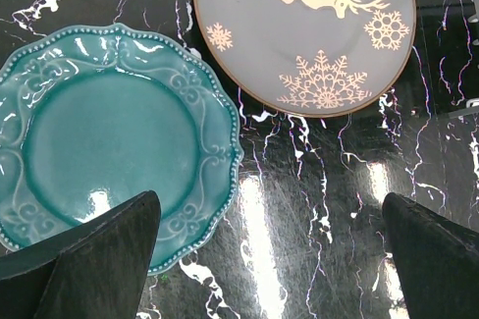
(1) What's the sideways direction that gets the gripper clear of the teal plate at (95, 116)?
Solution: right
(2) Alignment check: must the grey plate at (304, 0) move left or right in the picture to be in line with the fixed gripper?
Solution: left
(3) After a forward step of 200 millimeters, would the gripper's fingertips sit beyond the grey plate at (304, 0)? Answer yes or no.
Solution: no
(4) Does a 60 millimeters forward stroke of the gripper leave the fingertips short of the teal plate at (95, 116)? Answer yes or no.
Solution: yes
